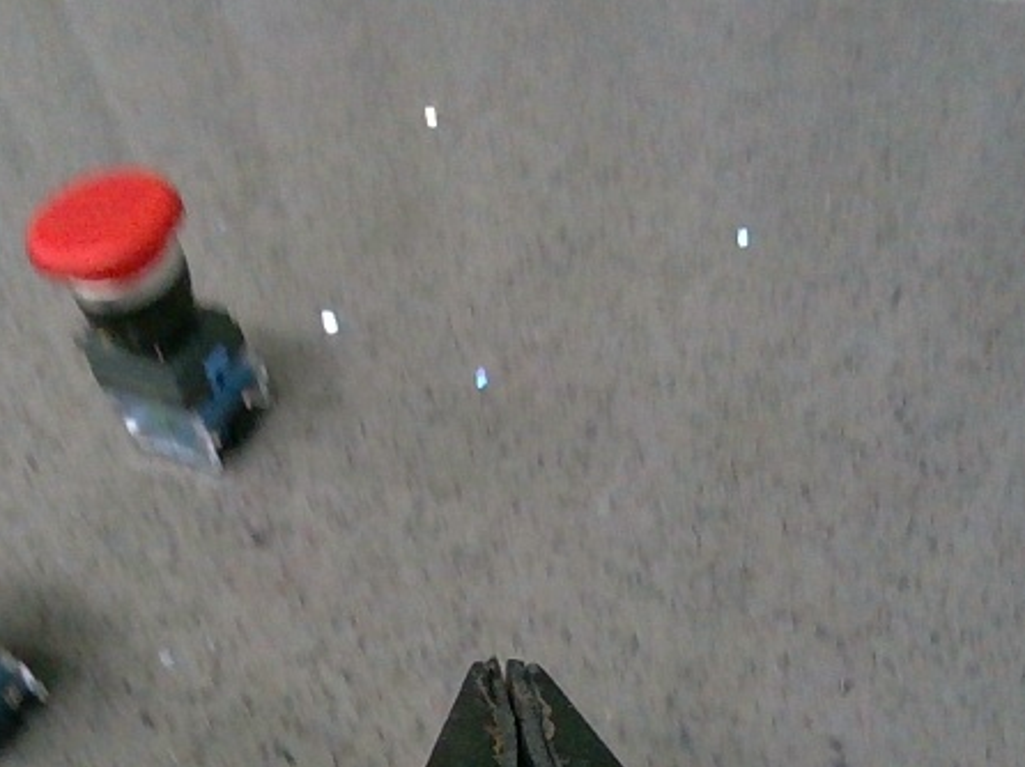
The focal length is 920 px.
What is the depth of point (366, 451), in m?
0.253
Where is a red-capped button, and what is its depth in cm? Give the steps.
Pixel: (104, 228)
Endpoints: (31, 223), (178, 223)
Span in pixels = 178 - 31 = 147 px
Real span ~ 3.5 cm
Depth = focal length * real span / span in pixels = 920 * 3.5 / 147 = 21.9 cm
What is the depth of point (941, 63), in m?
0.319
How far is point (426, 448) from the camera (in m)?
0.250
